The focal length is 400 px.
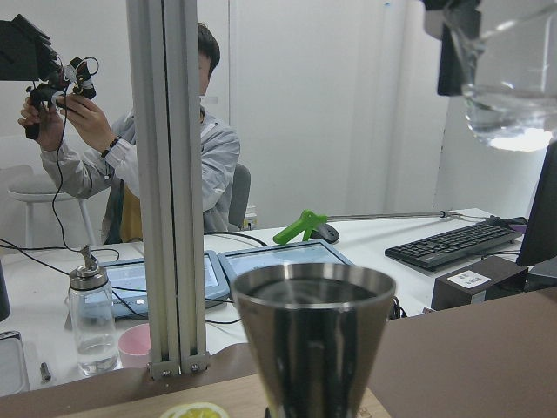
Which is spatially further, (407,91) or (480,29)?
(407,91)

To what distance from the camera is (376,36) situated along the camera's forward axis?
2.468 m

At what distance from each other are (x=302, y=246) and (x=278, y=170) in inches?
62.26

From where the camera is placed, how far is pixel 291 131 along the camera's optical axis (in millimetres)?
2554

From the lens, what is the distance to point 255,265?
951mm

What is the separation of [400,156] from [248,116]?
93.3 centimetres

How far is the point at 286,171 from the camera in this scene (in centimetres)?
262.4

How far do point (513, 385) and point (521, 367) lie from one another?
0.046m

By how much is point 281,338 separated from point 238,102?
2.392m

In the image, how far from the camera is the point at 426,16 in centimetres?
26.7

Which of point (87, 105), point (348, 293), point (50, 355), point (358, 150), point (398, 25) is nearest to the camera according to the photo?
point (348, 293)

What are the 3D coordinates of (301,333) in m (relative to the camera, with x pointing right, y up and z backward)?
(0.005, -0.029, -0.098)

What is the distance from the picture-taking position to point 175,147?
0.401 meters

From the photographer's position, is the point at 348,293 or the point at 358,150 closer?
the point at 348,293

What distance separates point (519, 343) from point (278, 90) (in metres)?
2.119

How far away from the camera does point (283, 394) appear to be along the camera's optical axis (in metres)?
0.109

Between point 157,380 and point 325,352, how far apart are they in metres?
0.423

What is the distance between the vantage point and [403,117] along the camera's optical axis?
2.319m

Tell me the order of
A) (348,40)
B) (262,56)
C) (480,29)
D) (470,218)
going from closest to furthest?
1. (480,29)
2. (470,218)
3. (262,56)
4. (348,40)

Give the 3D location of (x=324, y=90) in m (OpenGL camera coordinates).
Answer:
(0.283, 0.761, -2.543)

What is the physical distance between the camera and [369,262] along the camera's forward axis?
1.048 m

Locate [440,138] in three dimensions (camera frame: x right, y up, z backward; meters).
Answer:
(0.852, 0.386, -2.132)

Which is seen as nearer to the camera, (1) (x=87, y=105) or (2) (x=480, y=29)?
(2) (x=480, y=29)
